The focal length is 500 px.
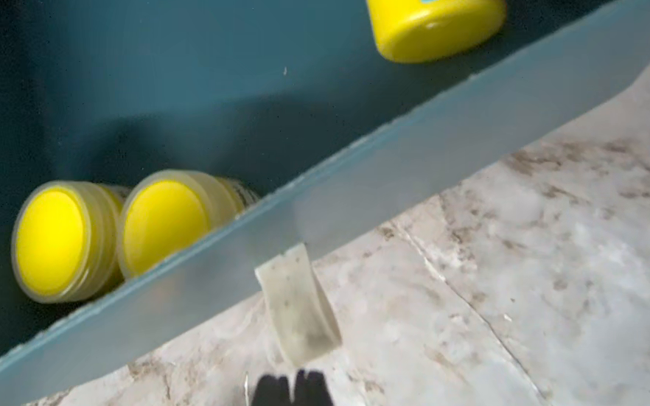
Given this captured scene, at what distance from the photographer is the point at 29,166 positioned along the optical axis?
0.18 meters

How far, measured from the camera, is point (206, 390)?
25.1 centimetres

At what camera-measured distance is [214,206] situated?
134 millimetres

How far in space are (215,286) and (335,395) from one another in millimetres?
123

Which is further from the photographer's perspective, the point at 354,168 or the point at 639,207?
the point at 639,207

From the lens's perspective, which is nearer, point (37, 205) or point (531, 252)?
point (37, 205)

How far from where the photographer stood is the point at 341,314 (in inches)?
9.06

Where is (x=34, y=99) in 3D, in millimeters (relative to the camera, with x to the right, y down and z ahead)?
(-118, -39, 190)

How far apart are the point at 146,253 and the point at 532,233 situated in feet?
0.48

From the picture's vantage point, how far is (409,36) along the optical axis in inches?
5.09

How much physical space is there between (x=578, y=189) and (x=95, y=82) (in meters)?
0.19

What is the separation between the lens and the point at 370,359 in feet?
0.73

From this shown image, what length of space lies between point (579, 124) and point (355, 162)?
0.15 meters

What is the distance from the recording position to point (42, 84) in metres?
0.19

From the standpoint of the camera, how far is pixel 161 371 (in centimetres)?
26.1

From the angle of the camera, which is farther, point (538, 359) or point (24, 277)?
point (538, 359)

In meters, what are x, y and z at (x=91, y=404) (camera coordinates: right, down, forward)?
(-0.125, 0.097, 0.275)
